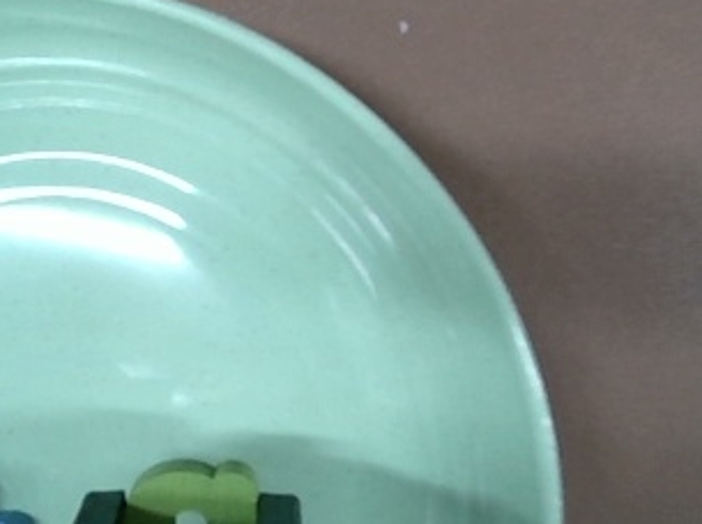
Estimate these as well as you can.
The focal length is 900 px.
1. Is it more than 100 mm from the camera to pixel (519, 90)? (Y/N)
Y.
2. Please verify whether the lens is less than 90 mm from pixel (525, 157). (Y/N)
N.
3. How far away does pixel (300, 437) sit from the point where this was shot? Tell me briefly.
From the lens, pixel (300, 437) is about 182 mm away.
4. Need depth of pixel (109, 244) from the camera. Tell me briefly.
The depth of pixel (109, 244) is 179 mm.
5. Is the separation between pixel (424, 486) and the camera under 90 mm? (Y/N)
N.
